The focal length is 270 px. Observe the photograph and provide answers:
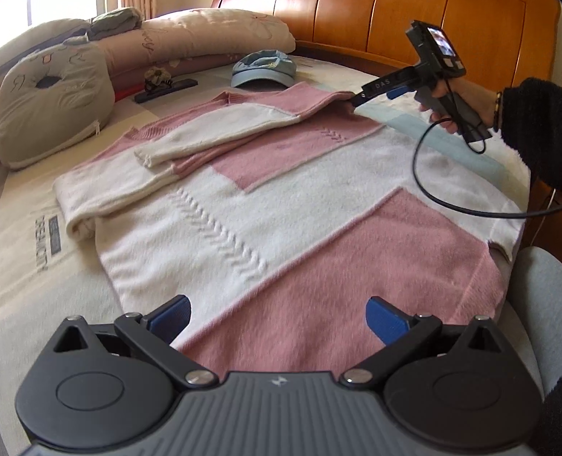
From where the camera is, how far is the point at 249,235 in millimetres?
222

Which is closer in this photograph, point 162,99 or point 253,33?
point 162,99

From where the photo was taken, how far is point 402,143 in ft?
1.199

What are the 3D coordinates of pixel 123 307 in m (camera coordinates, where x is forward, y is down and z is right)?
(0.164, 0.057, -0.113)

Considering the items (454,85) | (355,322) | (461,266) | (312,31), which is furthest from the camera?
(312,31)

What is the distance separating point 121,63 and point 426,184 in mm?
751

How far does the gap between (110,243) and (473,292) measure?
325 mm

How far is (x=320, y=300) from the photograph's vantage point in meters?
0.179

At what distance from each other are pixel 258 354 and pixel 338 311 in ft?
0.202

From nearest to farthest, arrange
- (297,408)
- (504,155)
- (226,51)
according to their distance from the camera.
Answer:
(297,408)
(504,155)
(226,51)

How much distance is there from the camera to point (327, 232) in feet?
0.747

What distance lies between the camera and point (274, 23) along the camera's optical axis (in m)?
0.808

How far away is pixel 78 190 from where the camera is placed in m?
0.255

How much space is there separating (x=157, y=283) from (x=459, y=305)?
236mm

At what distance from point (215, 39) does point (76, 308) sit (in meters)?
0.832

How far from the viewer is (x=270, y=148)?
0.332 metres

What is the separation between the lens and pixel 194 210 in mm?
244

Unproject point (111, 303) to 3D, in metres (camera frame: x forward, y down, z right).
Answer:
(0.172, 0.057, -0.131)

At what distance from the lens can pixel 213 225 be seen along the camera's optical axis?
23.0 cm

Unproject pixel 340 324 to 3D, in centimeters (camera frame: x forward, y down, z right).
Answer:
(16.7, 6.4, 4.0)

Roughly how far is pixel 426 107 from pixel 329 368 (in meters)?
0.368

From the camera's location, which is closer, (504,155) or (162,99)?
(504,155)

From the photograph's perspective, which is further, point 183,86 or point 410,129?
point 183,86
